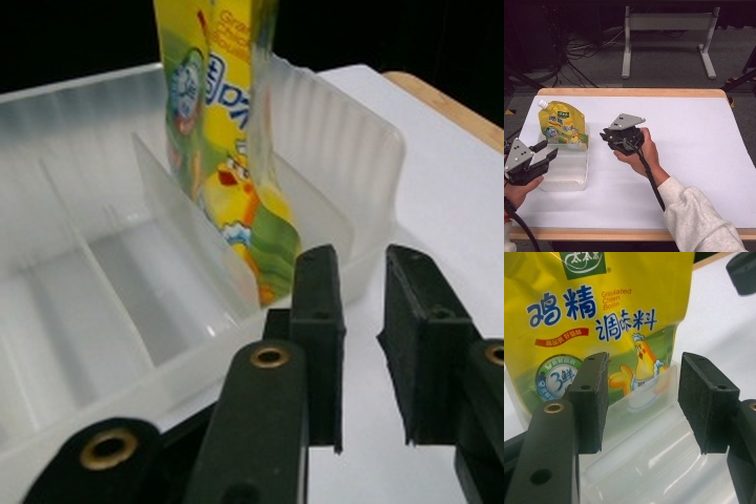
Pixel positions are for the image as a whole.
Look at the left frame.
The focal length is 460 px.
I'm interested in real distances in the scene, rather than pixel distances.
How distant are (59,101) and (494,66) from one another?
140.1cm

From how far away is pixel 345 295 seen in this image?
23.9 centimetres

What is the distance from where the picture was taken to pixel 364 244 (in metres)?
0.258

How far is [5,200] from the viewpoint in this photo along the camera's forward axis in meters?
0.253

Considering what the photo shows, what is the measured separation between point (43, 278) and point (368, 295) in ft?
0.601

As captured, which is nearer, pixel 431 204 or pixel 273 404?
pixel 273 404

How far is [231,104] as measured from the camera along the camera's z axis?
17.5 cm

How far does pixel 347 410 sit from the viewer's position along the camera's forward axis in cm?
21.3

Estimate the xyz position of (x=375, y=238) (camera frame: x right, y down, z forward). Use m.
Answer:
(0.069, -0.008, 0.250)

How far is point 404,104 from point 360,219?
0.223 meters

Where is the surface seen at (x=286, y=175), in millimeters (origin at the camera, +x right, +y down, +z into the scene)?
(21, -44, 262)

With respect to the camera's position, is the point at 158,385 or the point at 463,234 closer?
the point at 158,385

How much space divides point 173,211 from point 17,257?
0.289 ft

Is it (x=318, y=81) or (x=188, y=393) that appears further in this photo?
(x=318, y=81)

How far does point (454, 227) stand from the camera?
0.982 feet

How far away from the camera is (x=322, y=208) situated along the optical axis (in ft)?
0.809

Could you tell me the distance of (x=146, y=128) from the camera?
27.3cm

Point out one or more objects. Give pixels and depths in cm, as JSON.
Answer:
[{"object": "pouch", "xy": [225, 137], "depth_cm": 18.3}]
